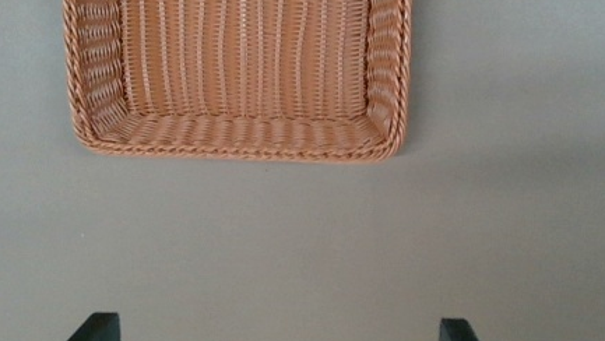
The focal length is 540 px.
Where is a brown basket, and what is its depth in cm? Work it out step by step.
Location: (234, 32)
Opposite edges: (65, 31), (408, 36)
Size in the image = √((408 − 65)² + (36 − 31)²) = 343 px
Physical size ≈ 34.4 cm
Distance from the camera = focal length × physical size / size in the image = 540 × 34.4 / 343 = 54.2 cm
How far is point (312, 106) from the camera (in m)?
0.605
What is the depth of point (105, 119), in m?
0.583
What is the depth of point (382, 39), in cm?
56.4
